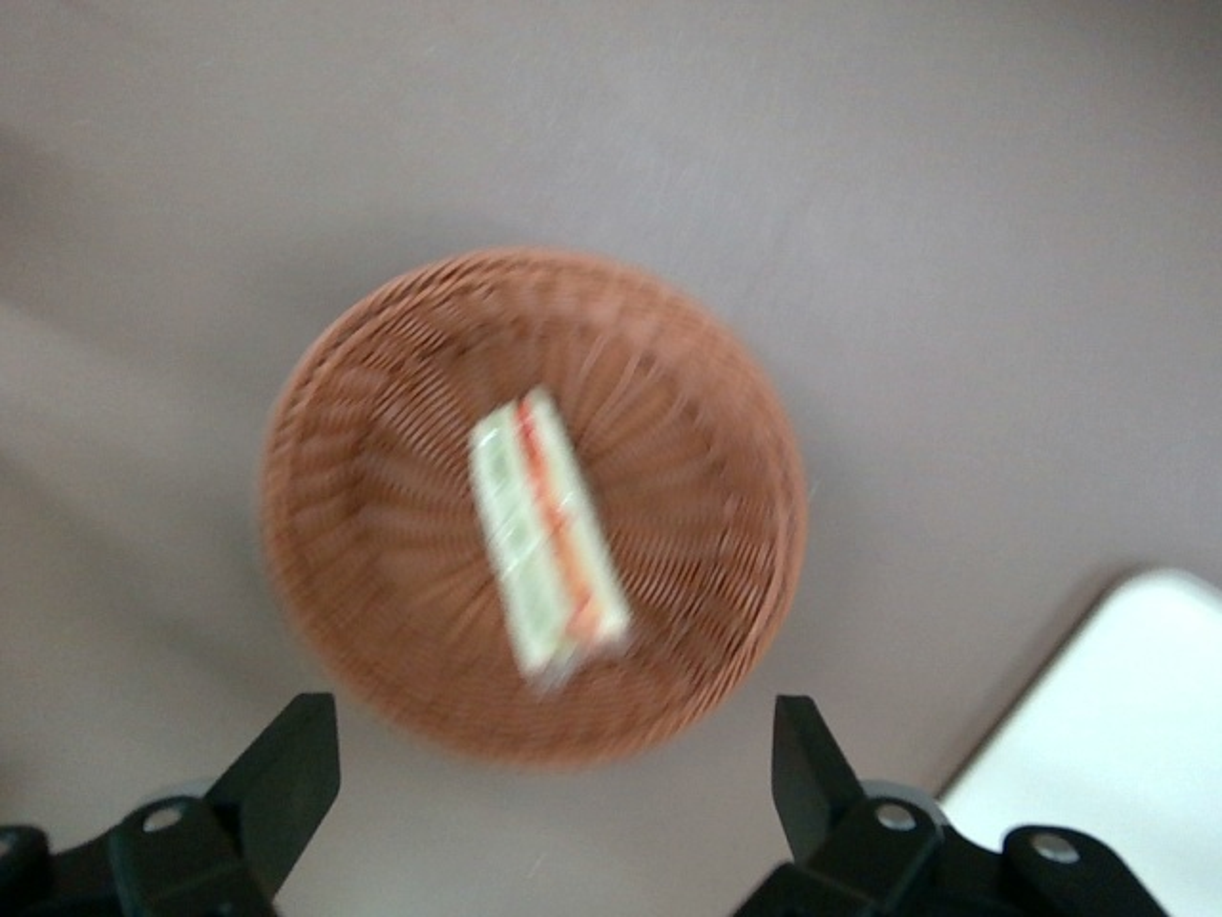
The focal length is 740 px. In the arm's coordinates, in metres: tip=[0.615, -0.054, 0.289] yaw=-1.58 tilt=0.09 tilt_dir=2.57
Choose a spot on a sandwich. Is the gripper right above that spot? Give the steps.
Sandwich: at (548, 547)
Spot straight below the gripper: (615, 445)
Offset right in the image ≈ -0.028 m
Offset up in the image ≈ -0.029 m
Image right, in the arm's axes = (cos(yaw), sin(yaw)) = (cos(-1.58), sin(-1.58)) = (-0.009, -1.000)
Image up, in the arm's axes = (-sin(yaw), cos(yaw)) = (1.000, -0.009)
Move = offset right × image right + offset up × image up = -0.028 × (-0.009, -1.000) + (-0.029) × (1.000, -0.009) = (-0.029, 0.028) m
Goal = tip + move = (0.615, -0.054) + (-0.029, 0.028) = (0.586, -0.026) m
Distance to move = √((-0.029)² + 0.028²) = 0.040 m
Lined up (within 0.02 m)? 0.040 ≥ 0.02, so no
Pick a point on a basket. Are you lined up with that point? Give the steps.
Basket: at (361, 478)
Spot straight below the gripper: (615, 445)
Offset right in the image ≈ -0.150 m
Offset up in the image ≈ -0.018 m
Image right, in the arm's axes = (cos(yaw), sin(yaw)) = (cos(-1.58), sin(-1.58)) = (-0.009, -1.000)
Image up, in the arm's axes = (-sin(yaw), cos(yaw)) = (1.000, -0.009)
Move = offset right × image right + offset up × image up = -0.150 × (-0.009, -1.000) + (-0.018) × (1.000, -0.009) = (-0.017, 0.150) m
Goal = tip + move = (0.615, -0.054) + (-0.017, 0.150) = (0.598, 0.096) m
Distance to move = √((-0.017)² + 0.150²) = 0.151 m
Lined up (within 0.02 m)? 0.151 ≥ 0.02, so no
